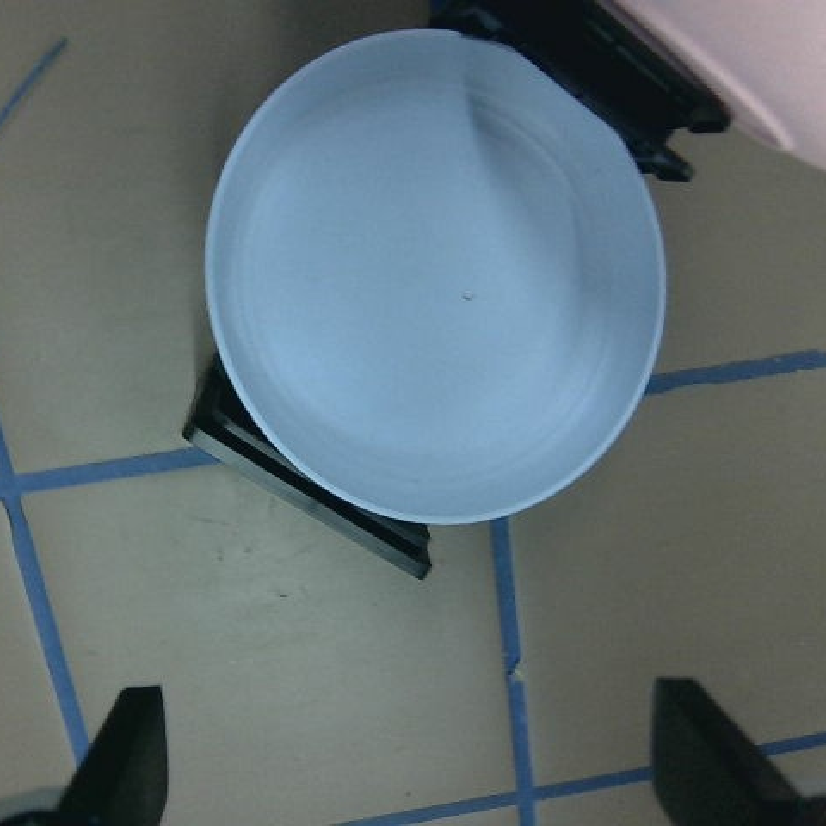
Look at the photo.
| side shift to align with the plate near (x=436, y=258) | 0.029 m to the right. |
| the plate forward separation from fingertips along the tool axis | 0.208 m. |
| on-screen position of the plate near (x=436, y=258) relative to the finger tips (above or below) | Above. |
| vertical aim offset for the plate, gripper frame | 0.105 m up. |
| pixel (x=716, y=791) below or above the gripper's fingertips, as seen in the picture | Below. |
